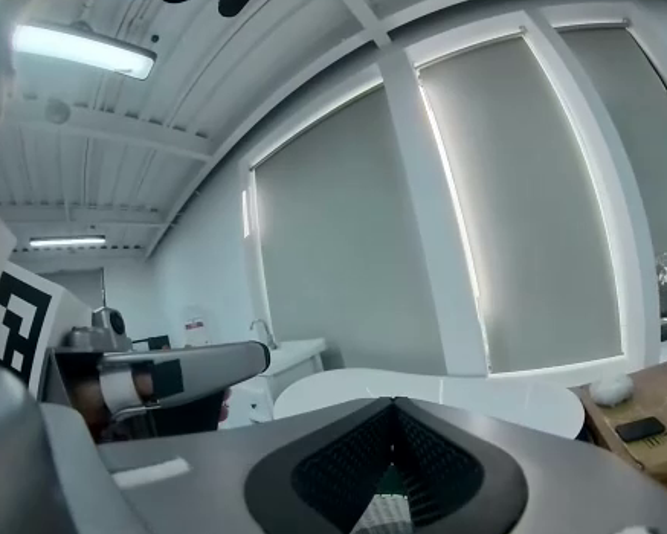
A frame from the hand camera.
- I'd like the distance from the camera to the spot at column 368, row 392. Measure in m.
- That's 1.13 metres.
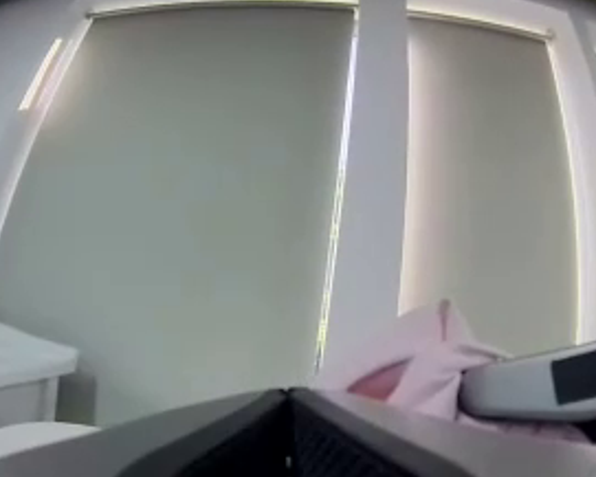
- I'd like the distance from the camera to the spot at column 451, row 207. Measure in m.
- That's 1.14 metres.
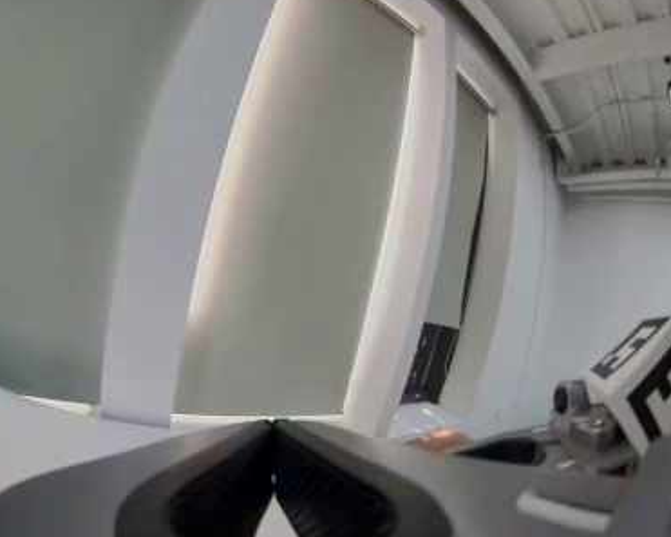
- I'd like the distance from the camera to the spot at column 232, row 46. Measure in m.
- That's 0.65 metres.
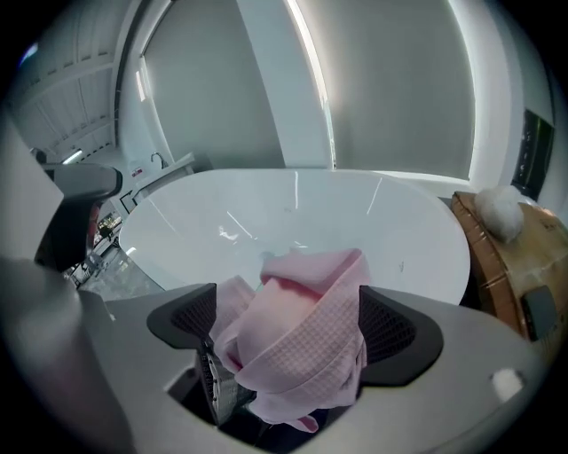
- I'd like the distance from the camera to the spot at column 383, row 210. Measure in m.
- That's 0.37 metres.
